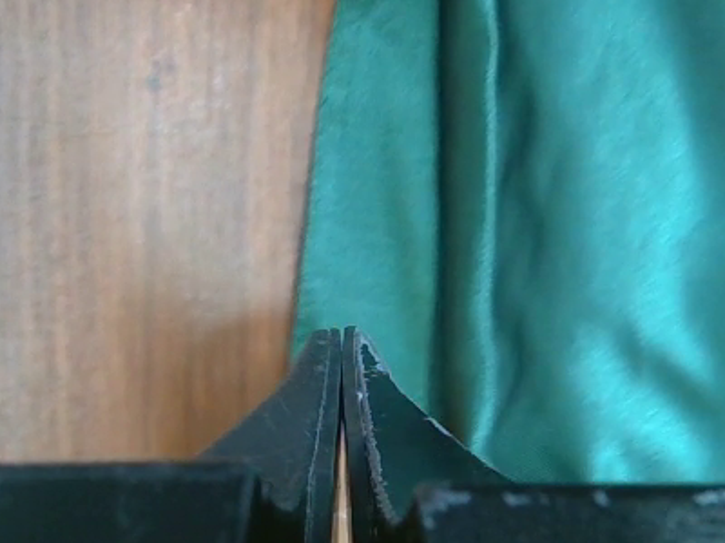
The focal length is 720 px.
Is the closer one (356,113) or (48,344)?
(48,344)

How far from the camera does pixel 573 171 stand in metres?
0.194

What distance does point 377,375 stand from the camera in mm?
115

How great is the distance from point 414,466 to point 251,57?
4.72 inches

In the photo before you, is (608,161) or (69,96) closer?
(69,96)

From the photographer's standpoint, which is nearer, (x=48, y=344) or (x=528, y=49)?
(x=48, y=344)

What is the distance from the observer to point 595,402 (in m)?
0.190

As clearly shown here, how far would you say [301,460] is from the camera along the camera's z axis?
0.081 m

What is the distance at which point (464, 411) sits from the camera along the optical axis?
177 mm

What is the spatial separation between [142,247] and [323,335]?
0.049 m

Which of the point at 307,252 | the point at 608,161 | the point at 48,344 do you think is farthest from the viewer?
the point at 608,161

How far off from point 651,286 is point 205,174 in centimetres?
12.7

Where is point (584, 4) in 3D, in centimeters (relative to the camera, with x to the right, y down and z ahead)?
(6.2, -7.4, 19.7)

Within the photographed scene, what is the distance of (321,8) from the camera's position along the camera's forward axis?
176 mm

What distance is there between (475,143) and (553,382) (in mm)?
65

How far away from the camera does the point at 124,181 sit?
15.9 centimetres

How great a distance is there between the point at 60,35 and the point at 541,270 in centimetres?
13.0

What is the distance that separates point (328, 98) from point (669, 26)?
109mm

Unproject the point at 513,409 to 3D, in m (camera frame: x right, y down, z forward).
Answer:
(0.039, 0.035, 0.184)

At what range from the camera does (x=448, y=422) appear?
7.11 inches

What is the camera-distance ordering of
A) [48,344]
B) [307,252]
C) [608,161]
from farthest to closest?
[608,161] > [307,252] > [48,344]

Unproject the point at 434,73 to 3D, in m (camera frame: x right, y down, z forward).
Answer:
(0.018, -0.051, 0.184)

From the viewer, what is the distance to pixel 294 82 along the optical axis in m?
0.173
